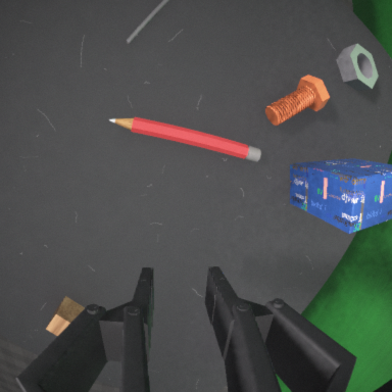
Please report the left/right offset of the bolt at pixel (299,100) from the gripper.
Looks like 9.0cm to the right.
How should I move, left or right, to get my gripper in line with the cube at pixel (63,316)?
I'm going with left.
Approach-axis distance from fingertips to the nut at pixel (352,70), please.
4.3cm more.
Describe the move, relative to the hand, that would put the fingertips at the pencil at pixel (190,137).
I'd say 0.9cm to the right, 8.1cm up and 4.9cm forward.
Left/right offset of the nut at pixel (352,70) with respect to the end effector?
About 15.8cm to the right.
